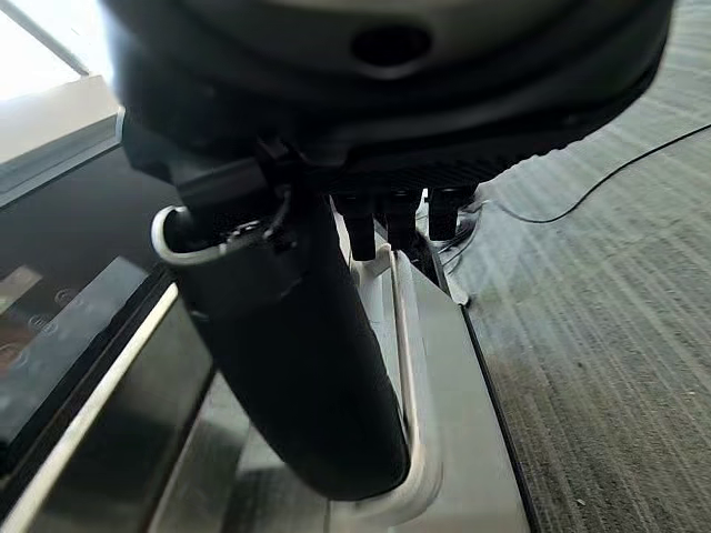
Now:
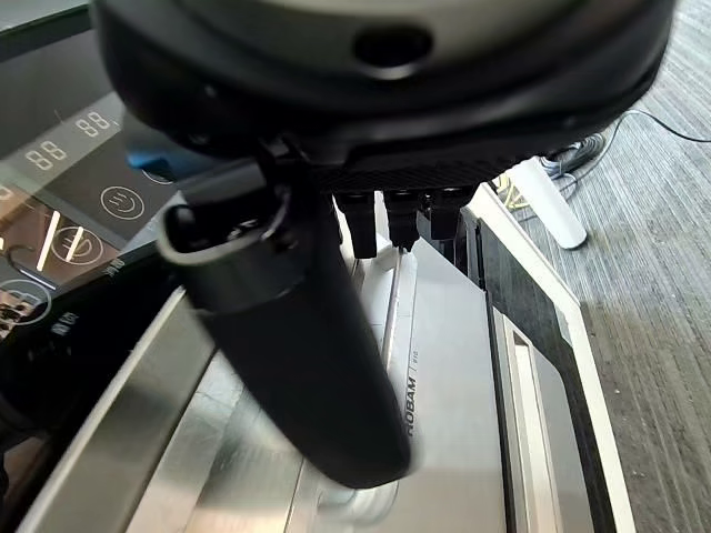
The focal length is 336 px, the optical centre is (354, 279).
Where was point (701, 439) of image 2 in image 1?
[560, 472]
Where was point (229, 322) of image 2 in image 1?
on the gripper
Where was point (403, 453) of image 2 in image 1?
on the gripper
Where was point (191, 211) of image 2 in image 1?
on the gripper
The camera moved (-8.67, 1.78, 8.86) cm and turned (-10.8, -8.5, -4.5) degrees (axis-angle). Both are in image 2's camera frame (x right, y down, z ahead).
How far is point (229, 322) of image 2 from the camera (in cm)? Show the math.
In image 1: it moves with the camera, so can't triangulate
Estimated depth ≈ 7.1 cm
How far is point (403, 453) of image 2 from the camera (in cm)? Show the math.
In image 1: it moves with the camera, so can't triangulate
Estimated depth ≈ 11.3 cm
